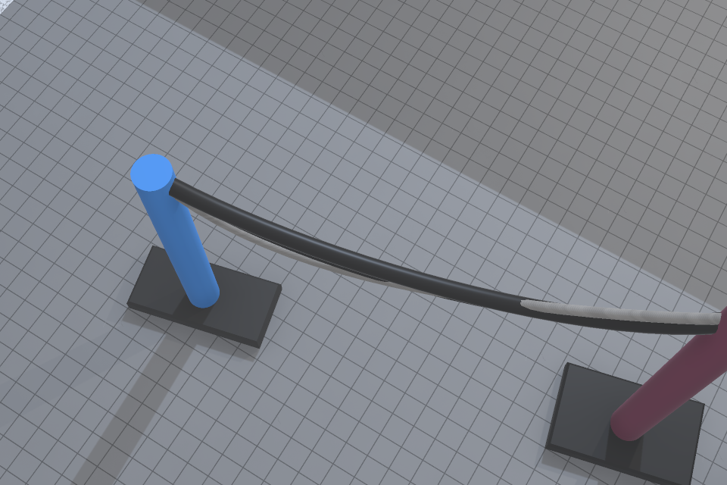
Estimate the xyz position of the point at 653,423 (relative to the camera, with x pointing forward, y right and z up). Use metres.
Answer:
(0.686, 0.210, -0.132)

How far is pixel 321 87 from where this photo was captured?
0.886 metres

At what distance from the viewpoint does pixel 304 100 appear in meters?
0.881

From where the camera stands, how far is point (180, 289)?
789 mm

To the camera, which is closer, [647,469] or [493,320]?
[647,469]

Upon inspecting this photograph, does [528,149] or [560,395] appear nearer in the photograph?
[560,395]

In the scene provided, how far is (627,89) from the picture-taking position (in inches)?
34.91

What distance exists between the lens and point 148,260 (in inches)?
31.49

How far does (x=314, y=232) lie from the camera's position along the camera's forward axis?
82.7 cm

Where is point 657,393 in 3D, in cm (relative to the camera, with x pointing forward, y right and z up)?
(63.3, 19.7, -10.1)

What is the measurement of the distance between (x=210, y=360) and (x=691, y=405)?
39.1cm

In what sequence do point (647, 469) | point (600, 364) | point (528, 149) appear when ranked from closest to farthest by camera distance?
point (647, 469) < point (600, 364) < point (528, 149)

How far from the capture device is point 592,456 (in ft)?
2.414

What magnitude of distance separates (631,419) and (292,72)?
440 mm

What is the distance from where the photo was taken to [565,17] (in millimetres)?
919

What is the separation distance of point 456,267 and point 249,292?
17.8 cm

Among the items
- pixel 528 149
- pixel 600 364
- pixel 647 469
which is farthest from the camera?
pixel 528 149

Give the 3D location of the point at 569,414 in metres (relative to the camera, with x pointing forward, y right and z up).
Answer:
(0.749, 0.163, -0.136)

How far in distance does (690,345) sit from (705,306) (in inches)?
9.91

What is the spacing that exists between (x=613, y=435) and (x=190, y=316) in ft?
1.161

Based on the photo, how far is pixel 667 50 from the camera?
90.5 centimetres

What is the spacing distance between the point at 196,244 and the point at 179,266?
0.029 meters

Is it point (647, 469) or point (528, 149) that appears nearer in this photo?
point (647, 469)
